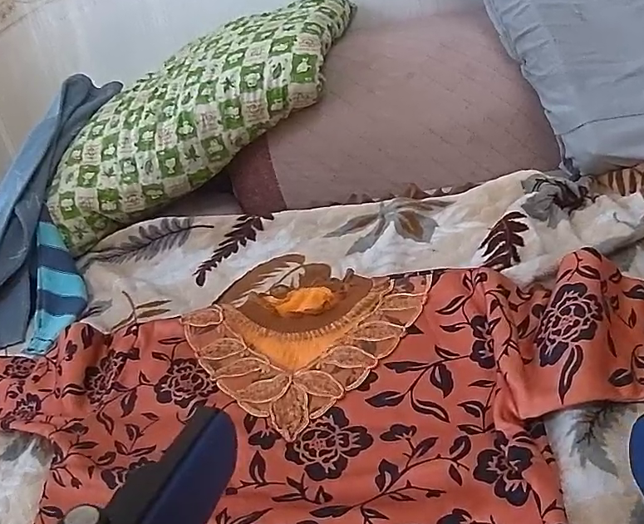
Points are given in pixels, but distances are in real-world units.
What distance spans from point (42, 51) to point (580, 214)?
4.148ft

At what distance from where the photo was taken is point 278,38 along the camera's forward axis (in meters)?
0.72

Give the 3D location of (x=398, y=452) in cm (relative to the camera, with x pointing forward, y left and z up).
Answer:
(38.5, -5.7, -15.2)

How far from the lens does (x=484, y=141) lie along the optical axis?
0.72 meters

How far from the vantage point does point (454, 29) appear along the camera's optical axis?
2.501ft

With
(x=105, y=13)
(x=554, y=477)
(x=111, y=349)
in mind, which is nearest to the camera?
(x=554, y=477)

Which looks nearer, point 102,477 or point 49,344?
point 102,477

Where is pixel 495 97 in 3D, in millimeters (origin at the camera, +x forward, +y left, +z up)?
(695, -249, 245)

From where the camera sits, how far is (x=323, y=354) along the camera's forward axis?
49.7cm

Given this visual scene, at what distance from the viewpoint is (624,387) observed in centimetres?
34.2

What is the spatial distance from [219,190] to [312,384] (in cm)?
52.1

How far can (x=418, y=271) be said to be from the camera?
0.57m

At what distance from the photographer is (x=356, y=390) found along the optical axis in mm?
448

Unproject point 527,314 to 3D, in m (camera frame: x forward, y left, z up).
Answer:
(0.454, -0.193, -0.051)

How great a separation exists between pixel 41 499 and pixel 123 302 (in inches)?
12.56

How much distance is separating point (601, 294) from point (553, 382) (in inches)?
4.01

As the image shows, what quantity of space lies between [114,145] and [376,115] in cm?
42.1

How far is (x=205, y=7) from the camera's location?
982 millimetres

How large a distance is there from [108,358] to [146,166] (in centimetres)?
31.0

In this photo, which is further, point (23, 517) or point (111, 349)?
point (111, 349)

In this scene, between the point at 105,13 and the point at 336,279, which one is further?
the point at 105,13

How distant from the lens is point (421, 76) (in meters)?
0.73

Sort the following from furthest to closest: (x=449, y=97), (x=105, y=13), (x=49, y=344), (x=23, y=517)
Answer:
1. (x=105, y=13)
2. (x=449, y=97)
3. (x=49, y=344)
4. (x=23, y=517)
